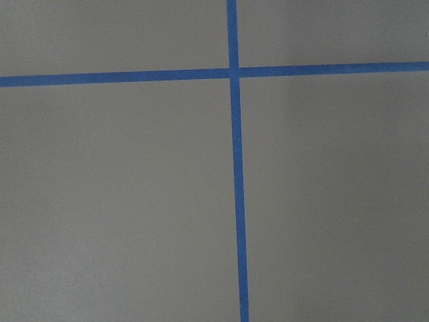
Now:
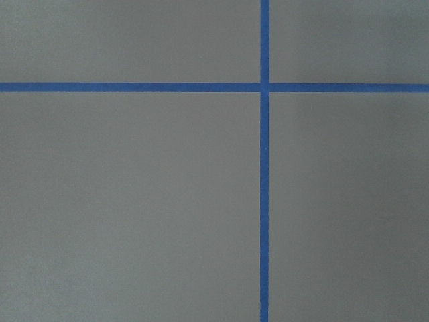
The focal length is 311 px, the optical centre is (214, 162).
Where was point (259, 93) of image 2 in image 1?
[228, 79]
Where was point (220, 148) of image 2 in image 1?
[189, 142]
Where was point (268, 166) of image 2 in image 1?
[242, 158]
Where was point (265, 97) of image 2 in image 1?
[235, 83]
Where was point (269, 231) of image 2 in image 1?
[245, 228]
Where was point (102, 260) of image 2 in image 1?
[68, 267]
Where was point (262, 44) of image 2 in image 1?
[229, 24]
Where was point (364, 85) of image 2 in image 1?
[344, 66]
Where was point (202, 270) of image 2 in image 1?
[176, 271]
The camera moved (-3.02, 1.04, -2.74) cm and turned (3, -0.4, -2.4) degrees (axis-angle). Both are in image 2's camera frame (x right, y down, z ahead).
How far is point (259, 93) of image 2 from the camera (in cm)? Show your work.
Match in image 1: (228, 79)
Lens distortion: small
Without the rotation = (228, 79) rotated by (-3, 0.4, 2.4) degrees = (233, 97)
Parallax in x = 233 − 259 = -26 px
Pixels from centre = 233 − 214 = 19 px
Depth = (focal length × move right − pixels from centre × move ahead) ÷ parallax = (311 × (-3.02) − 19 × (-2.74)) ÷ (-26) = (-939.22 − (-52.06)) ÷ (-26) = -887.16 ÷ (-26) = 34.1 cm
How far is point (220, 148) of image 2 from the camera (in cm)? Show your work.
Match in image 1: (189, 142)
Lens distortion: small
Without the rotation = (189, 142) rotated by (-3, 0.4, 2.4) degrees = (192, 157)
Parallax in x = 192 − 220 = -28 px
Pixels from centre = 192 − 214 = -22 px
Depth = (focal length × move right − pixels from centre × move ahead) ÷ parallax = (311 × (-3.02) − (-22) × (-2.74)) ÷ (-28) = (-939.22 − 60.28) ÷ (-28) = -999.5 ÷ (-28) = 35.7 cm
